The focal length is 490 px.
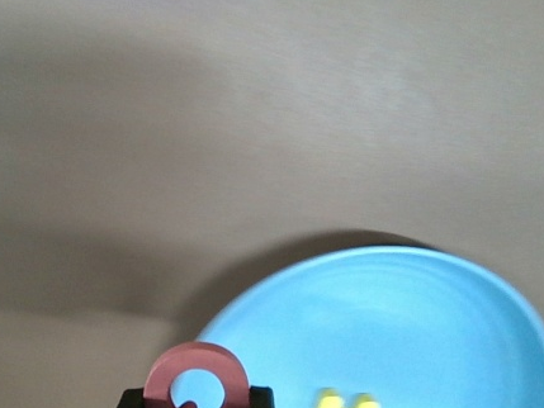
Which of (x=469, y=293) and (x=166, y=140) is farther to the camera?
(x=469, y=293)

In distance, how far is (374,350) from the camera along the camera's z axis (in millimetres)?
254

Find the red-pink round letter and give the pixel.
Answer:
(198,393)

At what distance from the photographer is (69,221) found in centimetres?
22.0

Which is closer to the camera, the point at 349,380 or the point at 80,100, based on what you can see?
the point at 80,100

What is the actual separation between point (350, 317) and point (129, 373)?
4.57 inches

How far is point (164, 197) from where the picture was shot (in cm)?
22.4

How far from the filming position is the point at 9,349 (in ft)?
0.755

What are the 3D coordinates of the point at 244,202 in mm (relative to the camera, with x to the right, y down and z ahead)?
(-13, -1, 230)

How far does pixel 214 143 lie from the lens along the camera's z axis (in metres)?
0.222

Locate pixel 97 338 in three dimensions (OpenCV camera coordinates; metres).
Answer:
(-0.088, 0.068, 0.235)

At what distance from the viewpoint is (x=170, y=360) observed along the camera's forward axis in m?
0.141

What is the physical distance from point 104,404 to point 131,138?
14.0 centimetres

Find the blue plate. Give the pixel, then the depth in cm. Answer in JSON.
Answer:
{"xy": [417, 347], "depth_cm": 25.7}

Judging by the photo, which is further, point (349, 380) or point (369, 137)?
point (349, 380)

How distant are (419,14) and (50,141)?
170 millimetres

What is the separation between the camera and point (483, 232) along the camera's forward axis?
0.252 m

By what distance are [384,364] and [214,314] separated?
0.305 feet

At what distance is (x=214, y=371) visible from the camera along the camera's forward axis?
0.142 m
